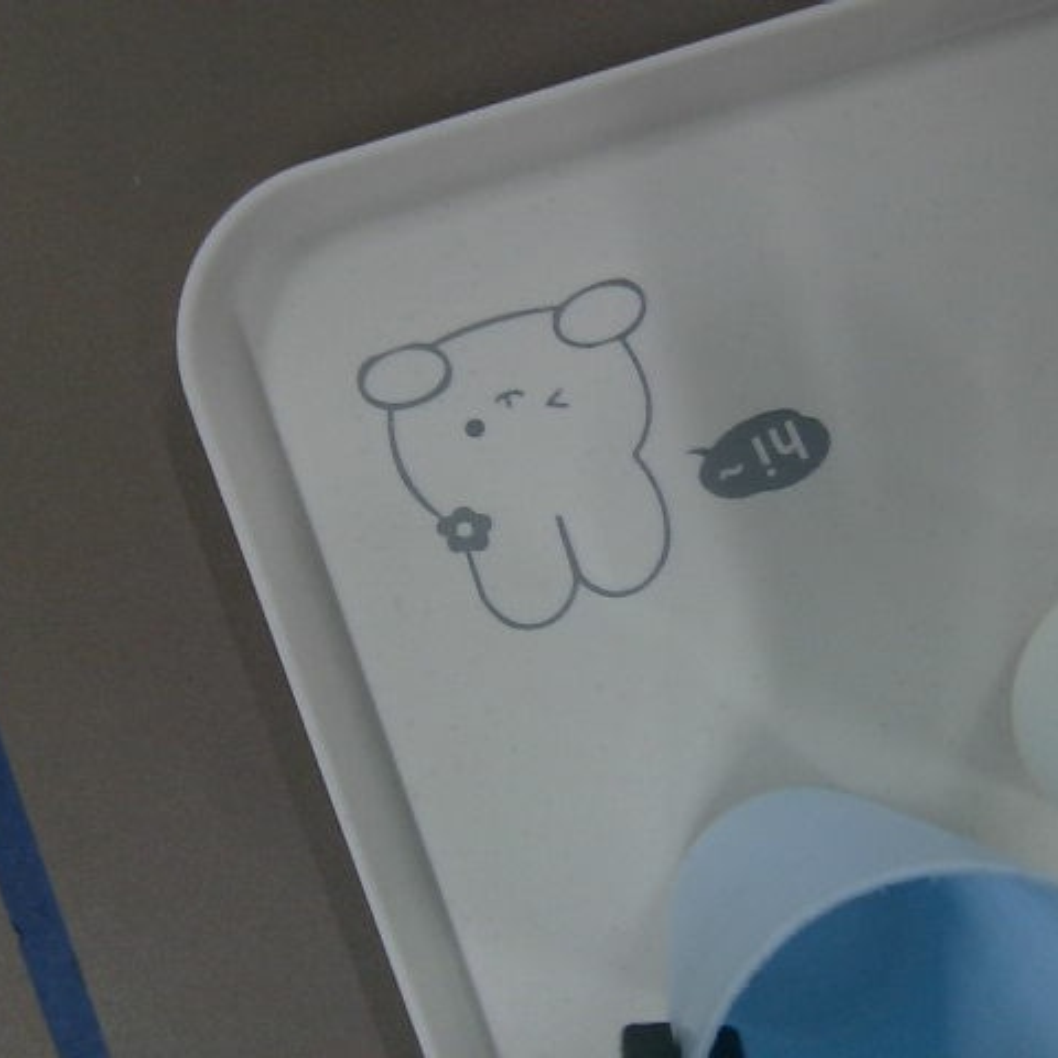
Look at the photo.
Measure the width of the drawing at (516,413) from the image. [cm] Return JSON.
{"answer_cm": 4.9}

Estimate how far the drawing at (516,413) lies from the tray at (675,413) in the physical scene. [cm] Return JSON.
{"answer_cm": 3.3}

